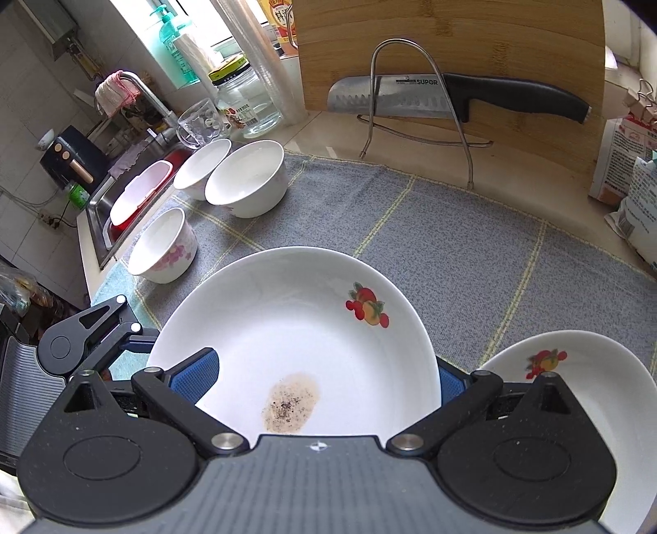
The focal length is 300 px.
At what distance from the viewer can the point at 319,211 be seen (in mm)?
332

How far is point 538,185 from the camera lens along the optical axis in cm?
24.0

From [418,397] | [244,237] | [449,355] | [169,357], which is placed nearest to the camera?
[418,397]

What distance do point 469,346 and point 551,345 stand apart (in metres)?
0.064

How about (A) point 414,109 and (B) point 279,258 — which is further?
(A) point 414,109

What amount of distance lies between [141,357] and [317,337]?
0.908ft

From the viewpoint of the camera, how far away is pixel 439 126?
0.851 ft

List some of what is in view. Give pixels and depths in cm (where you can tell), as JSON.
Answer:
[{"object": "knife", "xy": [431, 99], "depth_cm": 23.9}, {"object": "bamboo cutting board", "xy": [452, 41], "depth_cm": 19.3}, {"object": "sink", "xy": [136, 197]}]

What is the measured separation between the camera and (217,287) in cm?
17.3

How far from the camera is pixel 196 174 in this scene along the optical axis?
0.449 m

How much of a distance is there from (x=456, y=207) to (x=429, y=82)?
12.3 centimetres

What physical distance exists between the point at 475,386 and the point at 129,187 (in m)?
0.871

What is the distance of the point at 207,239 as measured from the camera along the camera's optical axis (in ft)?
1.273

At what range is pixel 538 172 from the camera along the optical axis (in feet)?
0.811

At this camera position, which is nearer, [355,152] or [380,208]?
[380,208]

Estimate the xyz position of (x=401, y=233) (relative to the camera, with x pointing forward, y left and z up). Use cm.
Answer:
(27.7, -7.9, 4.2)

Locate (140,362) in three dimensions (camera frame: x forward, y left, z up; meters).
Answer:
(0.317, 0.212, -0.102)

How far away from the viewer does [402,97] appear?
261 mm
